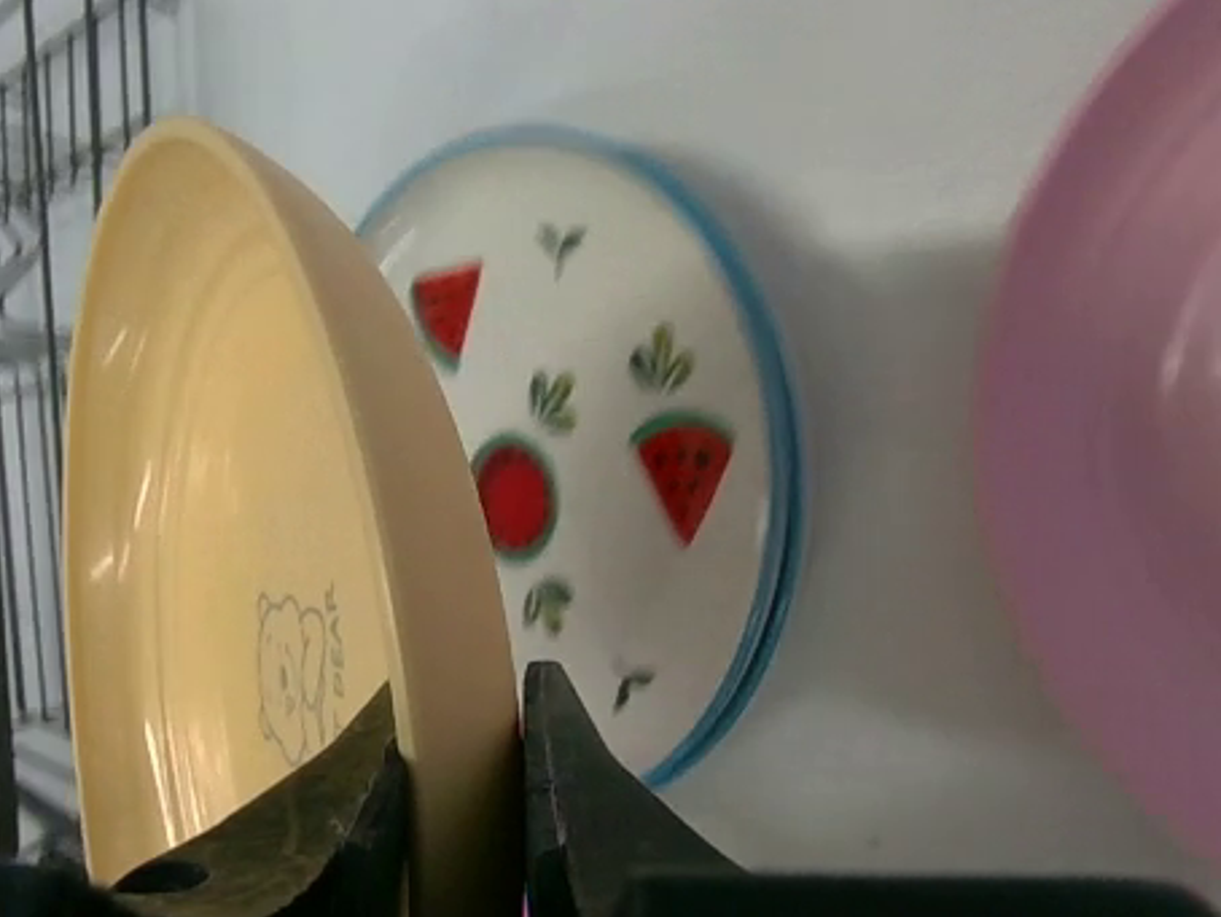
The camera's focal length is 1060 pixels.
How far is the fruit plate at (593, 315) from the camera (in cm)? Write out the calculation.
Real size ≈ 18.8 cm
Edges: (514, 130), (728, 725)
Apparent size = √((728 − 514)² + (725 − 130)²) = 632 px
Depth = focal length × real size ÷ apparent size = 1060 × 18.8 ÷ 632 = 31.5 cm
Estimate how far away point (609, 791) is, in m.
0.095
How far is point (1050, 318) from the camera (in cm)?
21.8
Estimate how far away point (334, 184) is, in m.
0.412
